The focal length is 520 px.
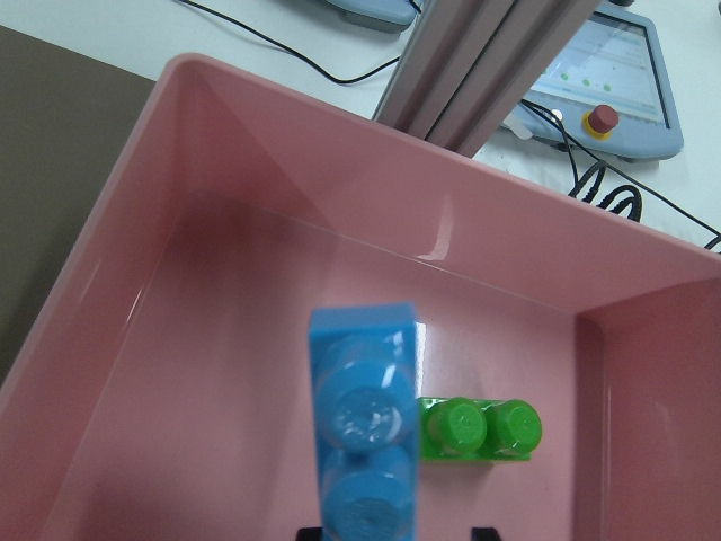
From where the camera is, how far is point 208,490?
0.265 metres

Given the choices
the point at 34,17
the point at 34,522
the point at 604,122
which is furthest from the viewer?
the point at 604,122

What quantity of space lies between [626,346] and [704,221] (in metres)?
0.361

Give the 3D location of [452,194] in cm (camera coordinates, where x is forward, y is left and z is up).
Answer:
(28.5, -5.0, 4.3)

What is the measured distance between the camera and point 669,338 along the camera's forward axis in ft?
1.054

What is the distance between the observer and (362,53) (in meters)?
0.559

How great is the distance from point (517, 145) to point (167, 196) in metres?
0.413

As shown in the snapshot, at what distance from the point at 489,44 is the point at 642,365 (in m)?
0.224

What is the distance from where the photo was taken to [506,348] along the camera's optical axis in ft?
1.136

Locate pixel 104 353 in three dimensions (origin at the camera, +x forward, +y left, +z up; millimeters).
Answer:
(259, 127, -39)

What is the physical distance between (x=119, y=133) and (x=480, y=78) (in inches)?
8.75

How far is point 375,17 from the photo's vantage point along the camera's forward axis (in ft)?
1.812

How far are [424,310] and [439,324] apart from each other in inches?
0.53

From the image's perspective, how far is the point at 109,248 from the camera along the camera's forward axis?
0.723 feet

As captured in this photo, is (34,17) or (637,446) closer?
(637,446)

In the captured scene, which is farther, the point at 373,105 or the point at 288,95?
the point at 373,105

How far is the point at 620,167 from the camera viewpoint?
604mm

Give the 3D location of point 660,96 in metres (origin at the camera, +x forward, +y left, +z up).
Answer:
(0.627, -0.360, 0.213)

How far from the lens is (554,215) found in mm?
285

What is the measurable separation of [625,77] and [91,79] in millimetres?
579

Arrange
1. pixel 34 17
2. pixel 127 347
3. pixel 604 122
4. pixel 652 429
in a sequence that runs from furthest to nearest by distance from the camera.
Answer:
1. pixel 604 122
2. pixel 34 17
3. pixel 652 429
4. pixel 127 347

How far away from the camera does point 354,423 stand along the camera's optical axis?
0.406ft

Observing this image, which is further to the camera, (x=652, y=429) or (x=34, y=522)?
(x=652, y=429)
